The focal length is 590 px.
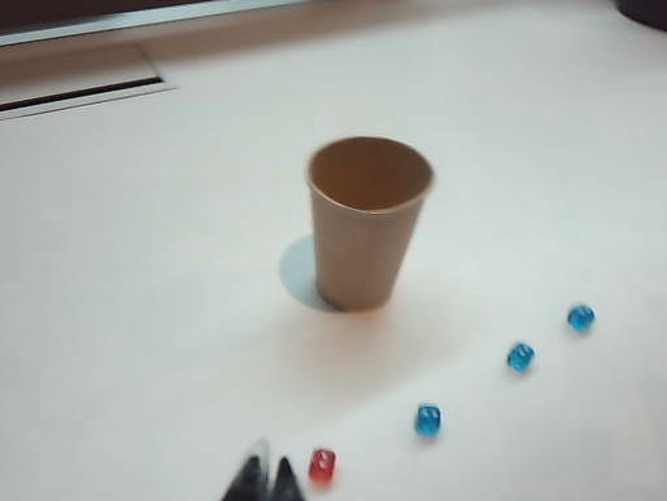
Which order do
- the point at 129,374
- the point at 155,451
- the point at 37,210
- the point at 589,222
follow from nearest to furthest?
the point at 155,451, the point at 129,374, the point at 37,210, the point at 589,222

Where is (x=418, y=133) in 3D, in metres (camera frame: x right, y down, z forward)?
(0.078, -0.107, 0.544)

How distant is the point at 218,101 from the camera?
1.844ft

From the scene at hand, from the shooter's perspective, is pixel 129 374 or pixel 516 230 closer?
pixel 129 374

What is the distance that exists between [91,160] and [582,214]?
1.288 feet

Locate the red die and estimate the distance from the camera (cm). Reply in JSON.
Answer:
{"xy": [324, 464], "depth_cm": 28.8}

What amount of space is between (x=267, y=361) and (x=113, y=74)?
38.3 cm

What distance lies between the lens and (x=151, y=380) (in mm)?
330

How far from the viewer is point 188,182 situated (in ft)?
1.528

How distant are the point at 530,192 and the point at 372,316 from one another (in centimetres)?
19.7

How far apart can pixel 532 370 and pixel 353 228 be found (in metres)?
0.139

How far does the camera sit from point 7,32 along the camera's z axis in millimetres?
635

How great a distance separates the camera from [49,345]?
13.52 inches

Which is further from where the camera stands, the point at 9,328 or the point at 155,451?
the point at 9,328

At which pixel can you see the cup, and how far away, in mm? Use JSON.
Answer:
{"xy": [368, 220], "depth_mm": 310}

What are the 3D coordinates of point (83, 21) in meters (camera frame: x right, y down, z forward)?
(-0.283, -0.258, 0.668)

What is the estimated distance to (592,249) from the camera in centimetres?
43.8

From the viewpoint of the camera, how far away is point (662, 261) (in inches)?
17.05

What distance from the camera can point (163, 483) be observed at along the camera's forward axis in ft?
0.946
